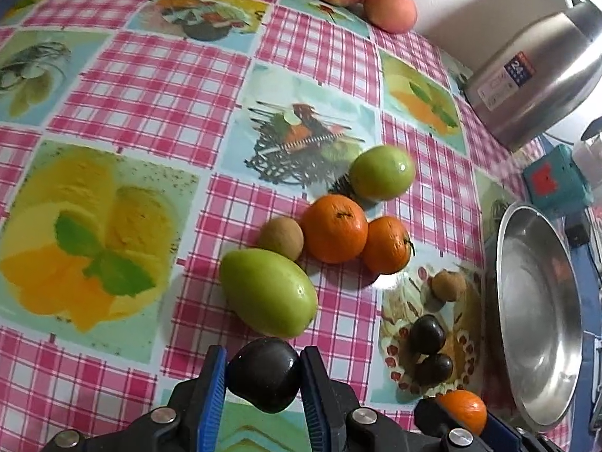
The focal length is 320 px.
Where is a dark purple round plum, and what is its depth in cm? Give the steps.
Location: (266, 375)
Edges: (248, 402), (285, 341)
Apparent span = √((285 − 248)² + (402 − 341)²) = 71 px
Physical span ≈ 2.7 cm
Distance = focal length × physical span ÷ apparent span = 320 × 2.7 ÷ 71 = 12.2 cm
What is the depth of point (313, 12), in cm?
28.6
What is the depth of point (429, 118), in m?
0.279
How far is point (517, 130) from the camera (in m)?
0.300
